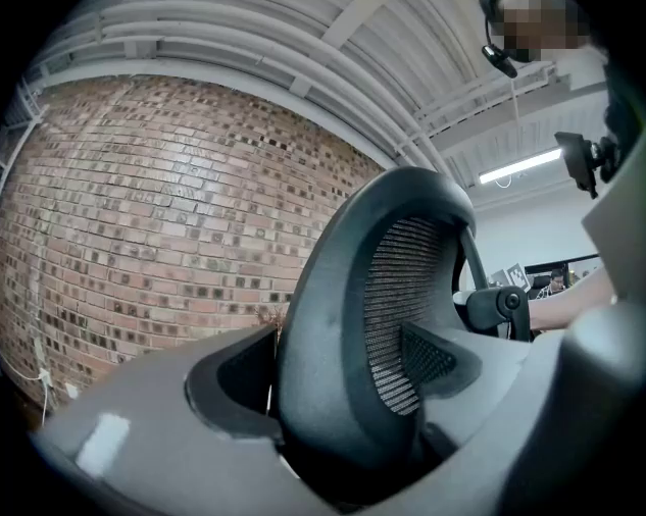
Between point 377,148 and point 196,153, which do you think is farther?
point 377,148

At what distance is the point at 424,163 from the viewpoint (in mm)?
1911

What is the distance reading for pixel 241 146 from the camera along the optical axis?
1059 millimetres

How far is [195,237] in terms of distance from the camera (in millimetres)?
837

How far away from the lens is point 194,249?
826mm

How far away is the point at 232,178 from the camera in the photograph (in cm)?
100.8

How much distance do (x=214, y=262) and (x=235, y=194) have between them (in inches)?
20.65

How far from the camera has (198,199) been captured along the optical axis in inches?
33.97

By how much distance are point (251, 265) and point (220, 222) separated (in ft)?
1.21

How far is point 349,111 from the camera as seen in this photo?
1.40 m

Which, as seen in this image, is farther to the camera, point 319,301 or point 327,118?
point 327,118

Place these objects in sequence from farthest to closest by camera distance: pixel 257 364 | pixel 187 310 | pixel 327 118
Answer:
pixel 327 118
pixel 187 310
pixel 257 364

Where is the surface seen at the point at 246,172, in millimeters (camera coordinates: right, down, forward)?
(-622, -685, 1076)

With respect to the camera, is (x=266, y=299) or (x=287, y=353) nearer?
(x=287, y=353)

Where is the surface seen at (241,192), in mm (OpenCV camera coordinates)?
(-625, -499, 1042)

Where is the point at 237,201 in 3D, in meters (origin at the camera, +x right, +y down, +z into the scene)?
(-0.637, -0.417, 1.020)

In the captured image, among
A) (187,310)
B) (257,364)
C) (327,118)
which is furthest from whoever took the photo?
(327,118)

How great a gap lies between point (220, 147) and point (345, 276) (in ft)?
5.03

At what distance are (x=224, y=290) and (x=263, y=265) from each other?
315 millimetres

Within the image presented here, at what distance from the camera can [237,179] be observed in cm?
103.1

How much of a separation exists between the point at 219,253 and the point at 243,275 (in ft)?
0.71

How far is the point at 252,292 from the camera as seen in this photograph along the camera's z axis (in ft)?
3.25

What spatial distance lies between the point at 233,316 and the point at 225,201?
0.80 m
